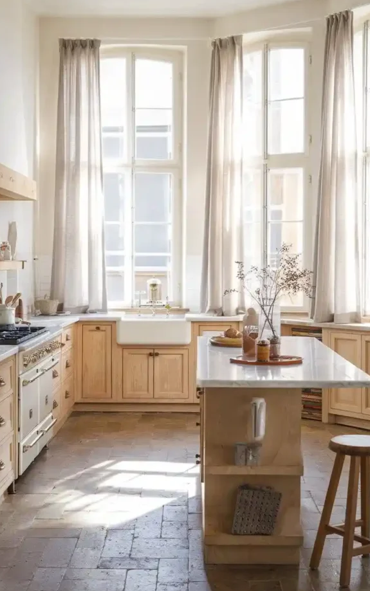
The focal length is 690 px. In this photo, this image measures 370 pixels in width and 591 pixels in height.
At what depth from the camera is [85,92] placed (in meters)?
6.73

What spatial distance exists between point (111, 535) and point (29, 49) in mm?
4781

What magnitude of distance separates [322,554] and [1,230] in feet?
12.1

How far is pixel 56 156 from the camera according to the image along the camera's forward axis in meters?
6.77

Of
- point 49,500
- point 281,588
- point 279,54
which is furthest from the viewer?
point 279,54

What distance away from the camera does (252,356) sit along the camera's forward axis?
366 cm

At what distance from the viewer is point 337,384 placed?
2.88 metres

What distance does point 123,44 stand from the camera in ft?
22.7

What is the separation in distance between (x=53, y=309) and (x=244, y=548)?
3832mm

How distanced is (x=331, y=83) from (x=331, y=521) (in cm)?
388

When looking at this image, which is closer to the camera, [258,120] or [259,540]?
[259,540]

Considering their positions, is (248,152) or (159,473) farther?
(248,152)

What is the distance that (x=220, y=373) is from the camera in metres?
3.12

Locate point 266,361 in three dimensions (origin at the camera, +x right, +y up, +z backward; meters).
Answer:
(0.41, -0.33, -3.48)

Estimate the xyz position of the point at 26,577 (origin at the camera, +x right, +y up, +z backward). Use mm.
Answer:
(-701, -1250, -3051)

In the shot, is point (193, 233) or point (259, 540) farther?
point (193, 233)

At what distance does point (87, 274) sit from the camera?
6744mm

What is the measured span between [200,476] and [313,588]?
4.70 ft

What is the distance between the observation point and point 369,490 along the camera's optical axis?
3.33m

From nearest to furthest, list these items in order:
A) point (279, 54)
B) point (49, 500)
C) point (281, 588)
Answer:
point (281, 588) < point (49, 500) < point (279, 54)

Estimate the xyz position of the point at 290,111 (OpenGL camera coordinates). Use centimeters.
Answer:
(102, 178, -668)

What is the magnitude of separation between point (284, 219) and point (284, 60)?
154cm

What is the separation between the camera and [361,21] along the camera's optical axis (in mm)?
6165
